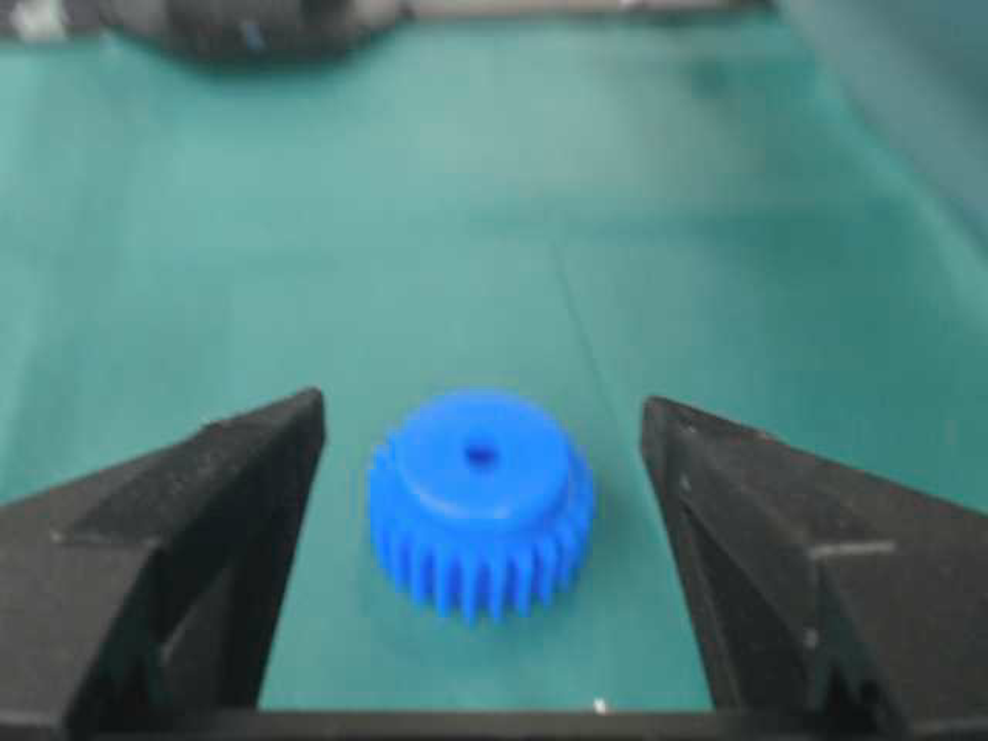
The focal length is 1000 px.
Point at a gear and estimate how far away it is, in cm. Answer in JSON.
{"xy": [480, 502], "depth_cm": 32.6}
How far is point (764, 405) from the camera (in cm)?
42.4
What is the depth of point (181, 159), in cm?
54.8
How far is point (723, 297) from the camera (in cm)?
47.7
